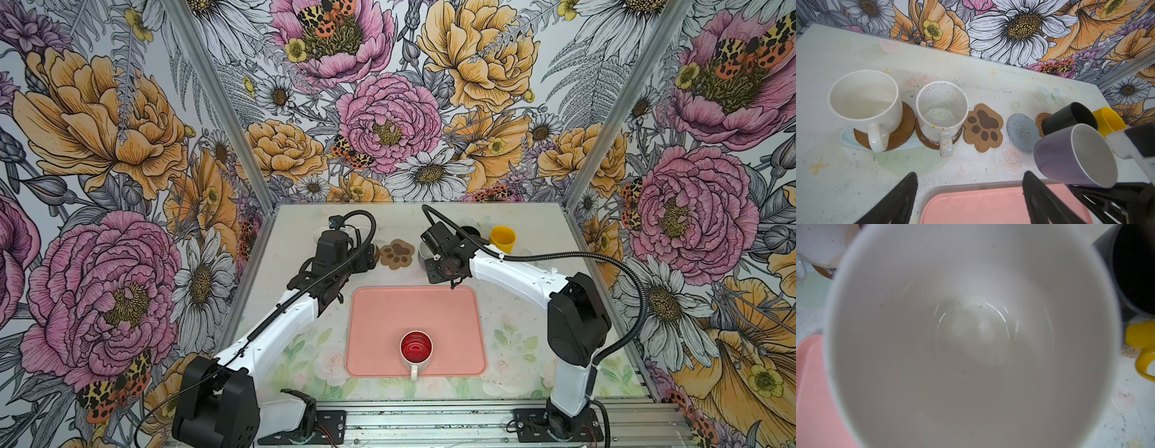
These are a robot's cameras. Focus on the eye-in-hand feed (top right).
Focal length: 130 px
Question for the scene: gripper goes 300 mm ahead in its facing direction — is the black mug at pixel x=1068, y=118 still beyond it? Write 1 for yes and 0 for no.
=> 0
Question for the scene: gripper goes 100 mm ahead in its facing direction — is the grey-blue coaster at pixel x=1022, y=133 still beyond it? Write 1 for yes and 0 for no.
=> 1
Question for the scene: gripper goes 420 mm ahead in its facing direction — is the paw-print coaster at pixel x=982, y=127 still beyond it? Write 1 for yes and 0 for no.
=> 0
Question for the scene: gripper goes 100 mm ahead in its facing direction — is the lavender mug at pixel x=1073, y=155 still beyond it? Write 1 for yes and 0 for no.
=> 0
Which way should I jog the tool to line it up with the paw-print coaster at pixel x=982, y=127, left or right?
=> From the hand's current position, the paw-print coaster at pixel x=982, y=127 is to the right.
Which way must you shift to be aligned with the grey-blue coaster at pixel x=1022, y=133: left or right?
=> To reach the grey-blue coaster at pixel x=1022, y=133, the hand has to go right.
